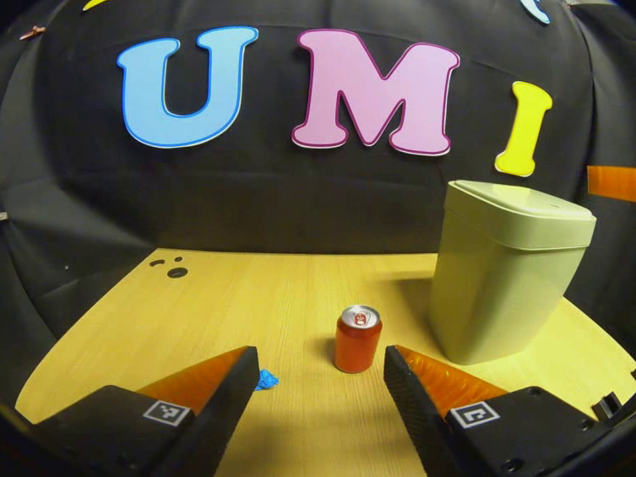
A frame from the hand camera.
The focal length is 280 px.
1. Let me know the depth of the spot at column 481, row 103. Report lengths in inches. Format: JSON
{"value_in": 19.2}
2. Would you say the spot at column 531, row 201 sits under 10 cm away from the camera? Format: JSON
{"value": false}
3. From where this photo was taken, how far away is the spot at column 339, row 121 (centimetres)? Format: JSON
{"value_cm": 52.4}
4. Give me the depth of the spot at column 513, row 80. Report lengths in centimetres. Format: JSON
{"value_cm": 43.8}
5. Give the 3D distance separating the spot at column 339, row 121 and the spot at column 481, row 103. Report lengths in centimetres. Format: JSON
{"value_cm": 36.4}
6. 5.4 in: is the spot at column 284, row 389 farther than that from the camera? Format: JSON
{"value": true}
